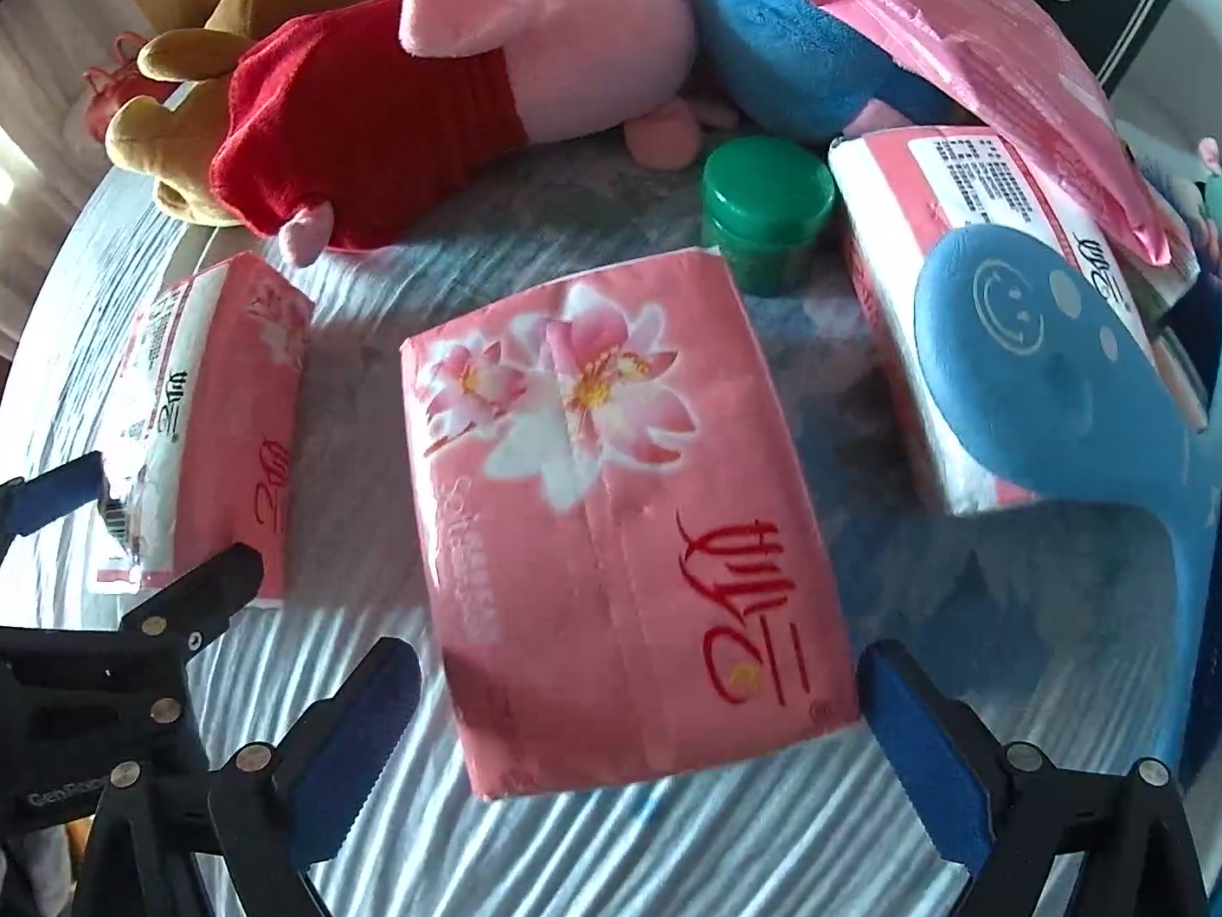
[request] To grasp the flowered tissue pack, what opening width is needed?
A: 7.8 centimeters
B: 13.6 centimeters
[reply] A
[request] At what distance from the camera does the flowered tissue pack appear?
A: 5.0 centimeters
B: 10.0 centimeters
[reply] B
